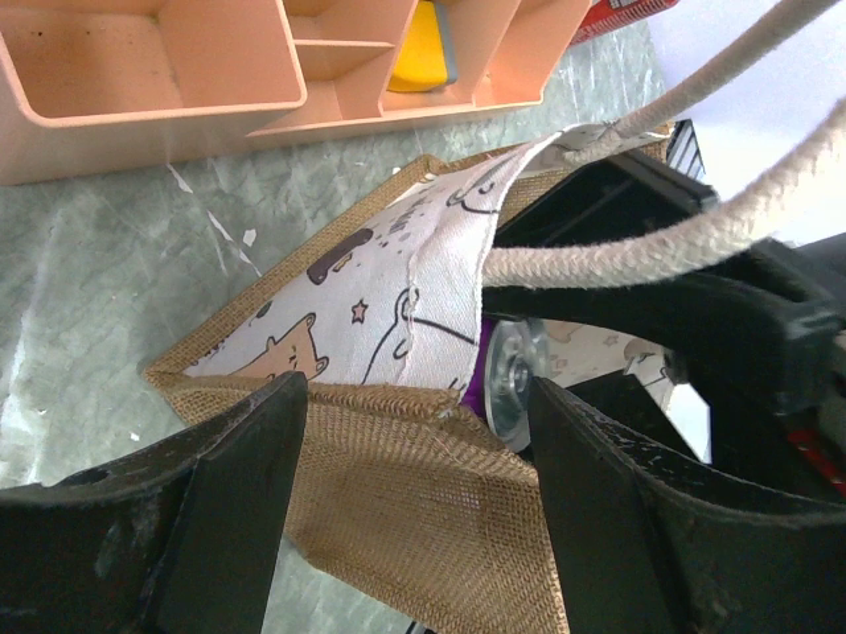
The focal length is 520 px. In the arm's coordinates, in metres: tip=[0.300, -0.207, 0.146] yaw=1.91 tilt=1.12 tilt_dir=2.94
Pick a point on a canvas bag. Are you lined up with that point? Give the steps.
Canvas bag: at (468, 564)
Spot straight below the gripper: (220, 362)
Offset right in the image ≈ 0.029 m
Offset up in the image ≈ -0.064 m
Image right, in the arm's axes = (cos(yaw), sin(yaw)) = (cos(1.91), sin(1.91)) = (-0.333, 0.943)
Image up, in the arm's axes = (-sin(yaw), cos(yaw)) = (-0.943, -0.333)
Move = offset right × image right + offset up × image up = 0.029 × (-0.333, 0.943) + (-0.064) × (-0.943, -0.333) = (0.051, 0.049) m
Goal = tip + move = (0.300, -0.207) + (0.051, 0.049) = (0.351, -0.158) m
Distance to move = √(0.051² + 0.049²) = 0.071 m
Lined up (within 0.02 m)? 0.071 ≥ 0.02, so no
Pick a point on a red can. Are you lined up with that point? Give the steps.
Red can: at (600, 23)
Spot straight below the gripper: (220, 362)
Offset right in the image ≈ 0.286 m
Offset up in the image ≈ 0.261 m
Image right, in the arm's axes = (cos(yaw), sin(yaw)) = (cos(1.91), sin(1.91)) = (-0.333, 0.943)
Image up, in the arm's axes = (-sin(yaw), cos(yaw)) = (-0.943, -0.333)
Move = offset right × image right + offset up × image up = 0.286 × (-0.333, 0.943) + 0.261 × (-0.943, -0.333) = (-0.341, 0.183) m
Goal = tip + move = (0.300, -0.207) + (-0.341, 0.183) = (-0.041, -0.024) m
Distance to move = √((-0.341)² + 0.183²) = 0.387 m
Lined up (within 0.02 m)? 0.387 ≥ 0.02, so no
